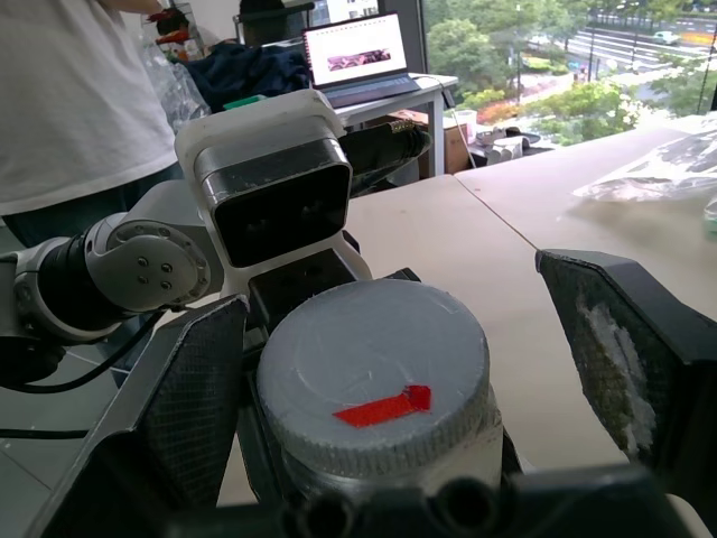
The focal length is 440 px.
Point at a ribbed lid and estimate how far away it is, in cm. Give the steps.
Location: (374, 376)
Endpoints: (258, 378), (487, 378)
Size in the image = 487 - 258 = 229 px
True size ≈ 4.6 cm
Depth = focal length · true size / size in the image = 440 · 4.6 / 229 = 8.8 cm
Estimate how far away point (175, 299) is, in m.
0.238
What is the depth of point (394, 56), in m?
1.249
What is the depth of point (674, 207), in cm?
43.8
